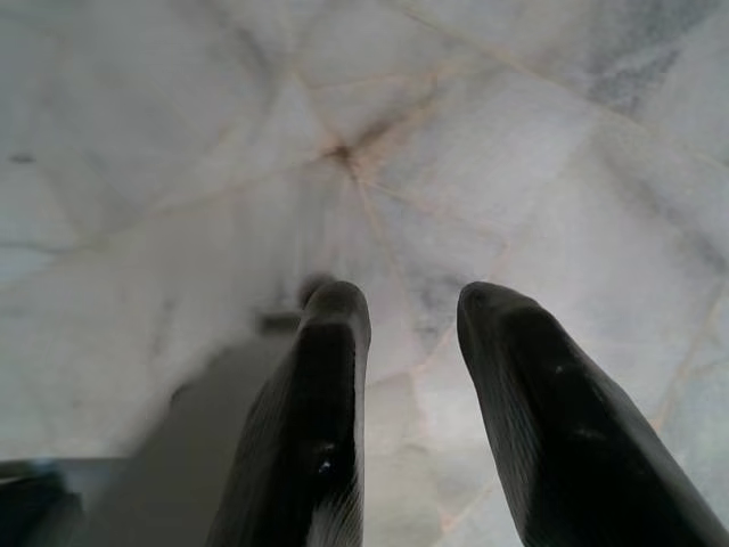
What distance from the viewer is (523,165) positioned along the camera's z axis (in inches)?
25.59

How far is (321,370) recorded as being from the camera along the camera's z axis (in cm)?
6.3

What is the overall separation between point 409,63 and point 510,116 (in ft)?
0.536

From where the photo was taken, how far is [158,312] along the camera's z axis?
66.9 centimetres

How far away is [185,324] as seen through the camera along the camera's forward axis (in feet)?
2.183

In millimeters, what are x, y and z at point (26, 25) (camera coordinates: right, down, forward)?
(-626, -450, 847)

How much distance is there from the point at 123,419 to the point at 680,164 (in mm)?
876

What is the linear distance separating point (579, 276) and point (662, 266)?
0.119 meters

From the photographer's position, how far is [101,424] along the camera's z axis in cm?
66.5

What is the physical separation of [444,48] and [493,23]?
0.079 meters

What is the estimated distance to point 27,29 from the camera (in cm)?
84.7

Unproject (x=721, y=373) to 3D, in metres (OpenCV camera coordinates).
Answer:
(0.504, 0.147, 0.648)

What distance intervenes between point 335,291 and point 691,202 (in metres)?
0.734

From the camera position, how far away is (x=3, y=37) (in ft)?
2.784

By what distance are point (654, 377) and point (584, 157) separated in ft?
1.076

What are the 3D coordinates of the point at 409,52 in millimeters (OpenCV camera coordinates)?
(63, -309, 654)

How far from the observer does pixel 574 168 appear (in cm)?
64.9

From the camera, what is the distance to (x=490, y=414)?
8.3cm
